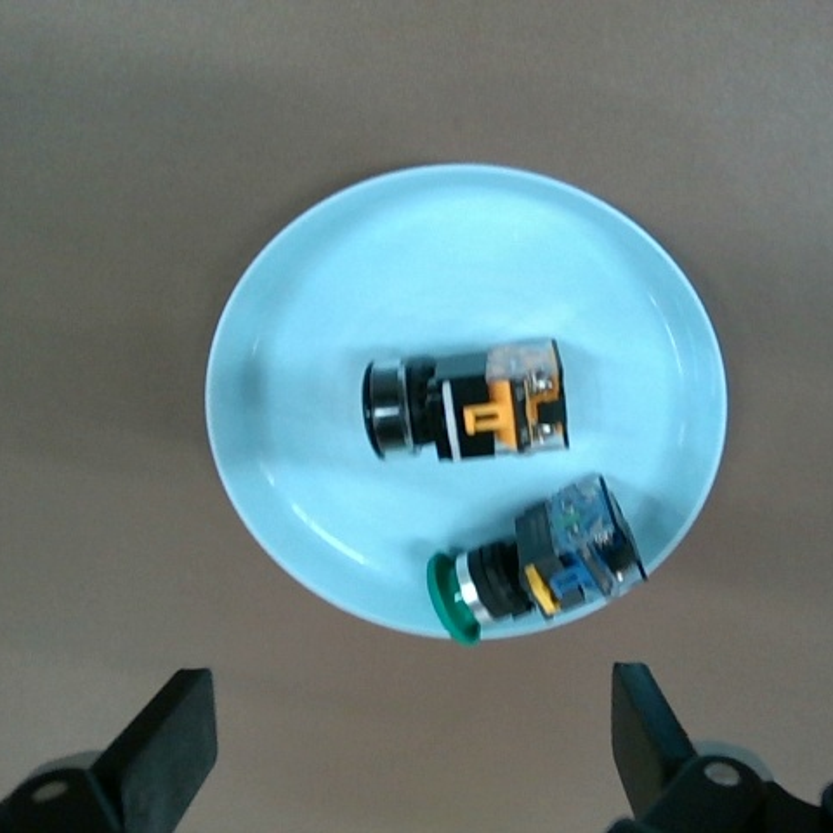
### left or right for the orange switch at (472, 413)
right

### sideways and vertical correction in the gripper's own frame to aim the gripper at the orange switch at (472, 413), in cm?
right 1.4 cm, then up 6.1 cm

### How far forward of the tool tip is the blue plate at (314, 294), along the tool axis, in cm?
approx. 8.6 cm

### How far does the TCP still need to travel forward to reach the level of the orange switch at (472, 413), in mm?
approx. 61 mm

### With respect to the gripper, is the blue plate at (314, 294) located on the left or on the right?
left

